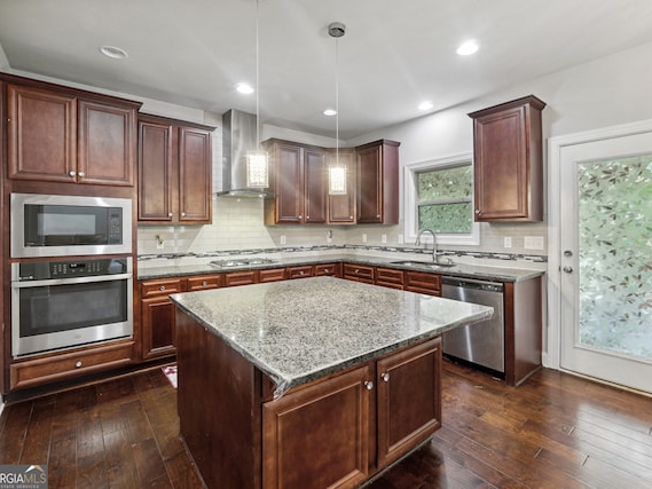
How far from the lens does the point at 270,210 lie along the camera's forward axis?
4.51 meters

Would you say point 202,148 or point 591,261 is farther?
point 202,148

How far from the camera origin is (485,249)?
3646mm

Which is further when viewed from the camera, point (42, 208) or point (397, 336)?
point (42, 208)

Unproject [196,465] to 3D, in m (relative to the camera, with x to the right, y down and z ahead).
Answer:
(-0.72, 1.23, 1.91)

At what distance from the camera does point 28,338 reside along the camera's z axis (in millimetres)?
2702

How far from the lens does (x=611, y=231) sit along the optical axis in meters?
2.75

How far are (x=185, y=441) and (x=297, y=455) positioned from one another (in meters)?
1.18

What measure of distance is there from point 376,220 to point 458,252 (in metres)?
1.21

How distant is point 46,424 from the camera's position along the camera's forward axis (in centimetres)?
239

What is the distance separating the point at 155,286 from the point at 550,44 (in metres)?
4.00

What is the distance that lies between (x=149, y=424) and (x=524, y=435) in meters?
2.50

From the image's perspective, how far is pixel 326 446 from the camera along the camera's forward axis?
138 centimetres

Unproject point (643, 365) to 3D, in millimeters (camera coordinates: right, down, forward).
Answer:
(2553, 975, 2582)

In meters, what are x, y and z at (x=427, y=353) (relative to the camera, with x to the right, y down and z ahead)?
(0.55, 0.59, 1.80)

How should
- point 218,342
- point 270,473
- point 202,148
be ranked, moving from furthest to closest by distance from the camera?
point 202,148
point 218,342
point 270,473

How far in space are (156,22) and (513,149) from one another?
308cm

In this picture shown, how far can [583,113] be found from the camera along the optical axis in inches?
114

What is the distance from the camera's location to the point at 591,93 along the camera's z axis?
2.84 m

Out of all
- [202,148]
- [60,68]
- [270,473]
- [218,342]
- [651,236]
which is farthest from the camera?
[202,148]

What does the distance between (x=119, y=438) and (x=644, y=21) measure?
456 cm

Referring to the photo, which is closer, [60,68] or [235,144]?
[60,68]

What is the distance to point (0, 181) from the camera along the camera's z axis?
2604 mm
